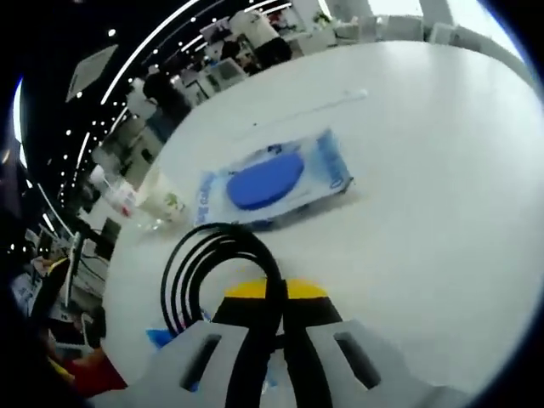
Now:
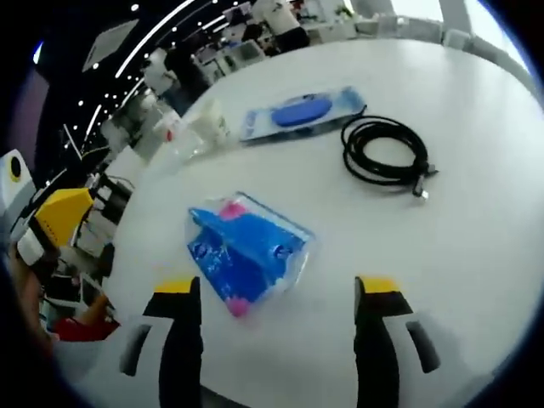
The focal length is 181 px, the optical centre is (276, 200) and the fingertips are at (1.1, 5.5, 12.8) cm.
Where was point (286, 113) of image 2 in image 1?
[244, 184]
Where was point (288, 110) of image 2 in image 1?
[247, 178]
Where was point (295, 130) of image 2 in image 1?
[251, 222]
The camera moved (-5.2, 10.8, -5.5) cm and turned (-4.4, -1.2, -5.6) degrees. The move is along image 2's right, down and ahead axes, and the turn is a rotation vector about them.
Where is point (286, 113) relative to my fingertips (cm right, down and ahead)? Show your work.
Same point in image 1: (244, 184)
Lens distortion: too large to triangulate
Estimated depth ≈ 28.7 cm
Right of the camera ≈ 1.8 cm
Down from the camera ≈ -15.1 cm
From the fingertips = (right, down, depth) - fingertips = (1.8, -15.1, 28.7) - (1.1, 5.5, 12.8) = (0.7, -20.6, 15.9) cm
Would closing now pinch that exact spot? no
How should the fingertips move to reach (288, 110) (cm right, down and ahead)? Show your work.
Same point in image 1: (247, 178)
Lens distortion: too large to triangulate
Estimated depth ≈ 29.1 cm
Right of the camera ≈ 2.2 cm
Down from the camera ≈ -15.9 cm
From the fingertips = (right, down, depth) - fingertips = (2.2, -15.9, 29.1) - (1.1, 5.5, 12.8) = (1.1, -21.4, 16.3) cm
Would closing now pinch that exact spot? no
